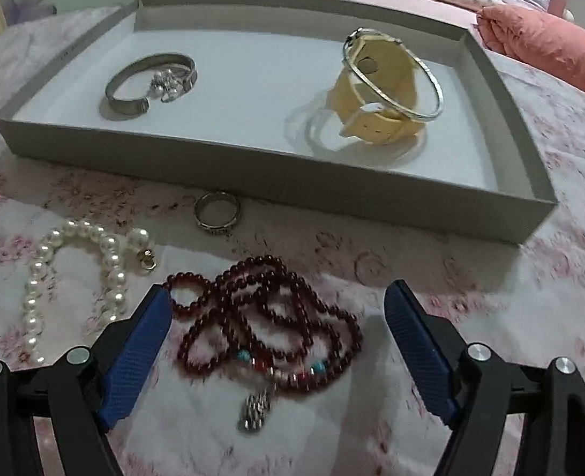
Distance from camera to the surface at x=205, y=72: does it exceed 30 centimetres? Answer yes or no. No.
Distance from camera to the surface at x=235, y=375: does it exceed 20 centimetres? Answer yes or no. No.
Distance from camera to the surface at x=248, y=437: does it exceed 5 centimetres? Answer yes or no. Yes.
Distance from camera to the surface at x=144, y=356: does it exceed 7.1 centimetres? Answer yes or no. Yes.
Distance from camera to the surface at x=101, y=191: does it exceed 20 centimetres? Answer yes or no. No.
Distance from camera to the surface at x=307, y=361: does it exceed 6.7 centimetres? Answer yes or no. Yes.
